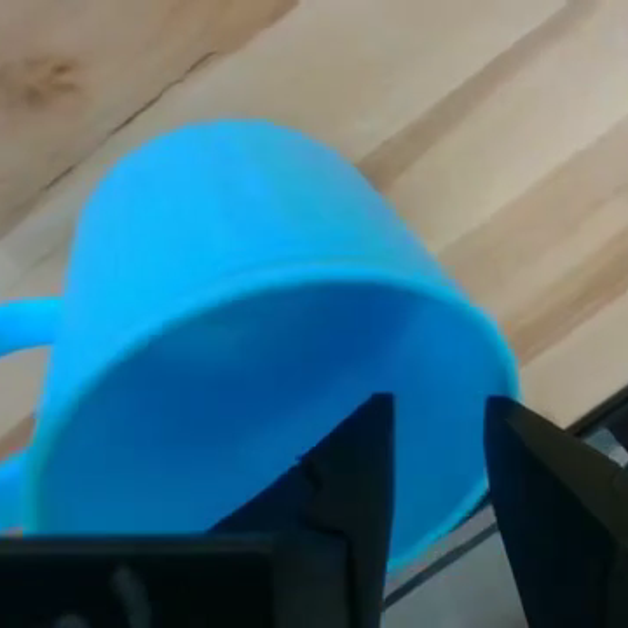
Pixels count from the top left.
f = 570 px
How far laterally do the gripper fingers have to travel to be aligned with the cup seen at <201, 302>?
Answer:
35 millimeters left
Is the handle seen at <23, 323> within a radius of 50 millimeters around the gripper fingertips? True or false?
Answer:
False
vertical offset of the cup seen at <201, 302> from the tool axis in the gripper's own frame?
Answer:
32 millimeters up
